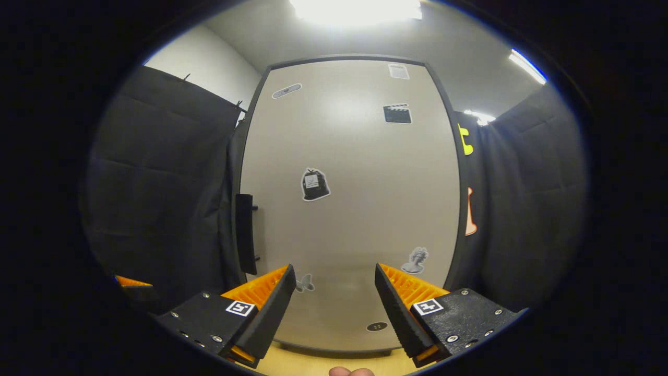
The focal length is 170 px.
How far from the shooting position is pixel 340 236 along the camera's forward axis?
0.771ft

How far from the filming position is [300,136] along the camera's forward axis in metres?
0.251

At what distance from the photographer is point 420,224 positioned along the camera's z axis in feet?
0.717

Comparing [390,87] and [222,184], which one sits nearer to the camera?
[390,87]

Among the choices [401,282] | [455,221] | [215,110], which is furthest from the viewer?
[215,110]

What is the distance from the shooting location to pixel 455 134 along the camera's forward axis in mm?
211

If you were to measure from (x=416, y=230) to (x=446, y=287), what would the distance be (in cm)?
15.4

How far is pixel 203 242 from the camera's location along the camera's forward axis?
663mm

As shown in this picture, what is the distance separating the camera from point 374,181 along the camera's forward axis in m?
0.232

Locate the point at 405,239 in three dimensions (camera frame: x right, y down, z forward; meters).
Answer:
(0.105, 0.079, 0.221)

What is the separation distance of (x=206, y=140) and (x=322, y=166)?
1.033 metres

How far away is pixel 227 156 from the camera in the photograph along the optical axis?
941 millimetres

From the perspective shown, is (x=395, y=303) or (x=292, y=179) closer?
(x=395, y=303)

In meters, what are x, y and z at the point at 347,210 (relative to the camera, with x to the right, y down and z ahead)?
(0.019, 0.030, 0.235)

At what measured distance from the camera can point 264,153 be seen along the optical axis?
25.6cm

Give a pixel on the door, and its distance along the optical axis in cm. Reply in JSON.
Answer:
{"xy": [349, 209], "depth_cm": 23.5}

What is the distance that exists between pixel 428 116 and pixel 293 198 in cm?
27.2

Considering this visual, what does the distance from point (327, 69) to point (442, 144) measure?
281mm
